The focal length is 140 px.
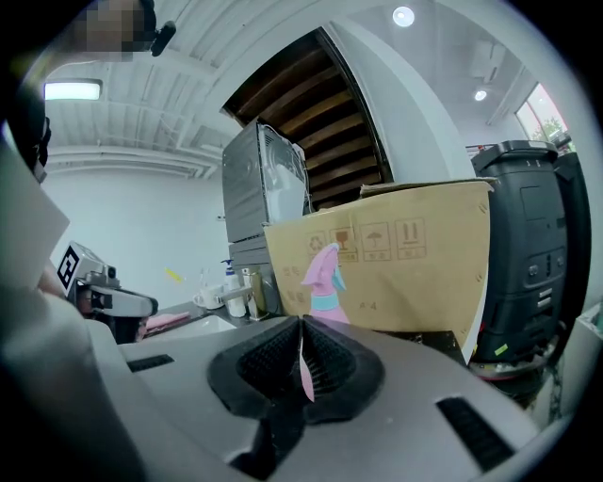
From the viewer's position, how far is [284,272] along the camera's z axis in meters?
0.39

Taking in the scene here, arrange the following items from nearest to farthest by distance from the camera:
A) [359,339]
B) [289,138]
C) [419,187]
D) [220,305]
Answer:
[359,339] < [419,187] < [220,305] < [289,138]

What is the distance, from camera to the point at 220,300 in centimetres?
31.8

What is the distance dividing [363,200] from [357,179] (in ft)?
6.63

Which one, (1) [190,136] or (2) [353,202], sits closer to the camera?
(2) [353,202]

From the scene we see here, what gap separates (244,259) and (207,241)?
66.90 inches

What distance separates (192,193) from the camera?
1.99 metres

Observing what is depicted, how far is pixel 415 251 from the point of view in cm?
20.2

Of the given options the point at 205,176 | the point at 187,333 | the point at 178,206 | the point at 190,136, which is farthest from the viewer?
the point at 205,176

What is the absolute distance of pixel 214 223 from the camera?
2.27 meters

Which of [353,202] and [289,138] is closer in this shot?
[353,202]

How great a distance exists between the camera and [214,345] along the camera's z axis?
2.06 inches

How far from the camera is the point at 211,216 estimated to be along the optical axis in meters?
2.24

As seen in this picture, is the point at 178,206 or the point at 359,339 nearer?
the point at 359,339

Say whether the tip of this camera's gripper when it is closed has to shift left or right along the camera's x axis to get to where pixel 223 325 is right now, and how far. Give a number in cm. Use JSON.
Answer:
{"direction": "left", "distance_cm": 25.3}

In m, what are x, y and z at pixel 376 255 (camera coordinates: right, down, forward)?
(0.138, 0.020, 0.240)

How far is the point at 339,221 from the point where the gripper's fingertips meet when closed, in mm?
202

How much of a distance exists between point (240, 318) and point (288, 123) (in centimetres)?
191.2

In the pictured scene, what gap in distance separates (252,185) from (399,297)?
893mm

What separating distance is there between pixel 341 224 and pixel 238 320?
0.43m

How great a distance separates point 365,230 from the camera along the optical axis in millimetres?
241

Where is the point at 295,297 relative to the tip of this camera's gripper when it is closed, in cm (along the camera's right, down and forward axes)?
(-0.7, 9.6, 27.8)

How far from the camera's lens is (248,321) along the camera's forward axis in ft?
1.33

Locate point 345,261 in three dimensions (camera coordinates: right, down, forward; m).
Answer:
(0.090, 0.033, 0.275)

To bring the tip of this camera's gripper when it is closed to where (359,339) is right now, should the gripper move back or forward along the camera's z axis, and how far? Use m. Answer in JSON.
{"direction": "back", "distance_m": 0.037}

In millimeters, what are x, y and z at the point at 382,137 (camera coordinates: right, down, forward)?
(1070, -1388, 1437)

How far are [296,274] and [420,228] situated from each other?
28.6cm
